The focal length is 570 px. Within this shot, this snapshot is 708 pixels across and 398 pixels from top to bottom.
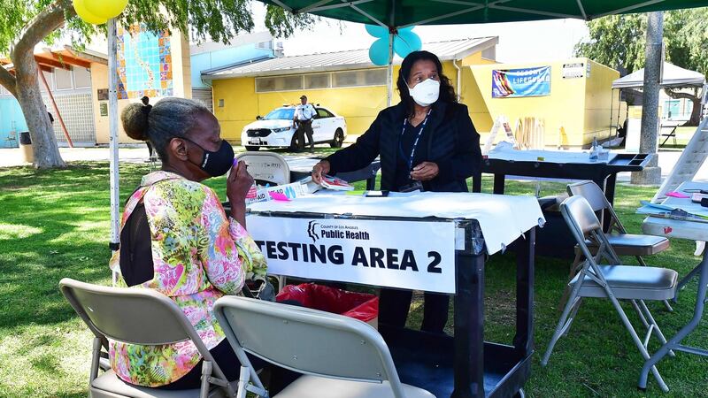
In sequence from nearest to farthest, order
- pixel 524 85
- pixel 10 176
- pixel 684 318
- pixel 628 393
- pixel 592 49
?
pixel 628 393 → pixel 684 318 → pixel 10 176 → pixel 524 85 → pixel 592 49

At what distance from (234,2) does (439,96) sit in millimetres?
9104

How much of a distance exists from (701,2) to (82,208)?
8.04 m

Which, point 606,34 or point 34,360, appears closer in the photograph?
point 34,360

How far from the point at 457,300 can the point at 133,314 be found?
3.57 ft

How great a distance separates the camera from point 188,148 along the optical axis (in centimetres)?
198

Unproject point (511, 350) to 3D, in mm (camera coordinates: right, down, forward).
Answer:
(802, 771, 2879)

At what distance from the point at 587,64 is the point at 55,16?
15.1 metres

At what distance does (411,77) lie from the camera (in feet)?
10.4

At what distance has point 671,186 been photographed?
5.72m

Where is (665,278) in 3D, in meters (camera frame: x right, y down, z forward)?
(1.75, 0.45, 3.19)

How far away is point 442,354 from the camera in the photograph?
3027 mm

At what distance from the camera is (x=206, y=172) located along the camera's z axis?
2033mm

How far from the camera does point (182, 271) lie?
1818 millimetres

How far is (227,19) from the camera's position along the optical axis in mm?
11992

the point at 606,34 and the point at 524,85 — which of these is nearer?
the point at 524,85

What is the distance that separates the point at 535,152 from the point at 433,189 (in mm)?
3492

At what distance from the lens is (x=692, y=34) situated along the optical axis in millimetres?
29484

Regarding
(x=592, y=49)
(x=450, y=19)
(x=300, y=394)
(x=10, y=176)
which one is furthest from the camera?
(x=592, y=49)

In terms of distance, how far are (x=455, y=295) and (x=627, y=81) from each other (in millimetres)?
20443

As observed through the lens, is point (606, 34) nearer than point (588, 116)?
No

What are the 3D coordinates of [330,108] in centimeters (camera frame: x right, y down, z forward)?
(-95, -367, 2291)

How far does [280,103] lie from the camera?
24.0 metres
